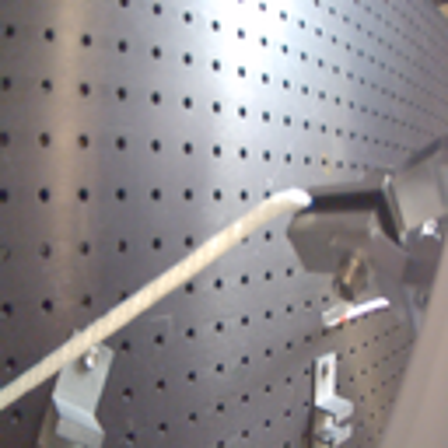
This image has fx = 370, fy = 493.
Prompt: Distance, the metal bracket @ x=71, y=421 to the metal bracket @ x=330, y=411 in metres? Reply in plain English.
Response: Estimated: 0.237 metres.

